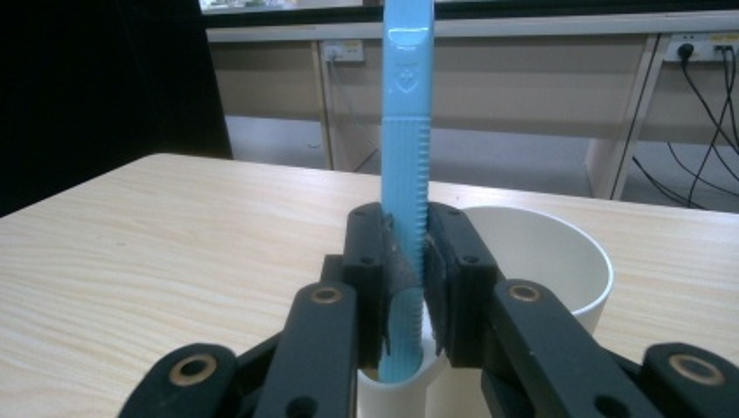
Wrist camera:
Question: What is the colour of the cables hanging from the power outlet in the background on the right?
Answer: Black

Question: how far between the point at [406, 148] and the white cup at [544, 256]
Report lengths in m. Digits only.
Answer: 0.121

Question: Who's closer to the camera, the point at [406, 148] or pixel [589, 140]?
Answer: point at [406, 148]

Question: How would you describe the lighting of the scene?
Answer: Bright, even indoor lighting

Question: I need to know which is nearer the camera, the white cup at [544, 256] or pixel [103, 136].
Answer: white cup at [544, 256]

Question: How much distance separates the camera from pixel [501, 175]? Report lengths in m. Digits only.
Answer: 1.900

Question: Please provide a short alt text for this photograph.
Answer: A black robotic gripper holds a slender ridged object upright over a small container on a wooden table.

